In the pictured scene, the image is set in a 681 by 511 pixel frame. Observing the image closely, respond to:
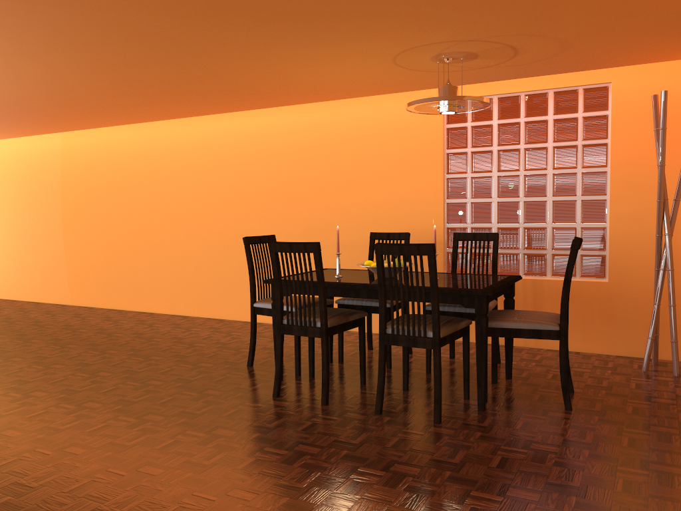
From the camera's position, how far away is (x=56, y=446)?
2.42 meters

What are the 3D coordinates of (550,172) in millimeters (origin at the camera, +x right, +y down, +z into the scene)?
(1386, -545, 3884)

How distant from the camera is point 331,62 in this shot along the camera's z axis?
3.06m

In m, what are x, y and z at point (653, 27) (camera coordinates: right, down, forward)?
(1.35, -0.98, 2.55)

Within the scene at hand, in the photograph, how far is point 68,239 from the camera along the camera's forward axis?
617 cm

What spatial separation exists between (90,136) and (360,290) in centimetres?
412

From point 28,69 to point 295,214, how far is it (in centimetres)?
223

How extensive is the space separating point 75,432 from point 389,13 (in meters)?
2.21

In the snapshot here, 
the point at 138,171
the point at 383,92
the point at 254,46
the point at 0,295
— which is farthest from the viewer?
the point at 0,295

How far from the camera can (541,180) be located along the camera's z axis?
12.8 feet

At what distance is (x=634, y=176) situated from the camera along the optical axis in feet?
11.9

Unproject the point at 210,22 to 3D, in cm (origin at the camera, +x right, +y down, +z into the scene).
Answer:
(-52, -94, 238)

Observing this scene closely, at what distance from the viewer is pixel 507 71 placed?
3.32 m

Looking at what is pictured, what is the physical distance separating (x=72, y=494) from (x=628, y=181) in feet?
11.2

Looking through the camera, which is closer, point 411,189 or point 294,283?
point 294,283

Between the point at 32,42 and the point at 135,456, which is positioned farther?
the point at 32,42

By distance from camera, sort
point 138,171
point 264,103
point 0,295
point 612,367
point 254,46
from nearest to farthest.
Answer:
point 254,46 → point 612,367 → point 264,103 → point 138,171 → point 0,295

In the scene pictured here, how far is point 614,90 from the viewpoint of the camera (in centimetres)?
365

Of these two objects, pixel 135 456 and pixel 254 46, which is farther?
pixel 254 46

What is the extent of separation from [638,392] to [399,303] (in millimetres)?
1399

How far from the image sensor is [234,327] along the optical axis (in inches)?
193

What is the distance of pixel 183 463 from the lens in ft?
7.36

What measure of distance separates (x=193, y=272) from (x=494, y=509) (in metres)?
4.02
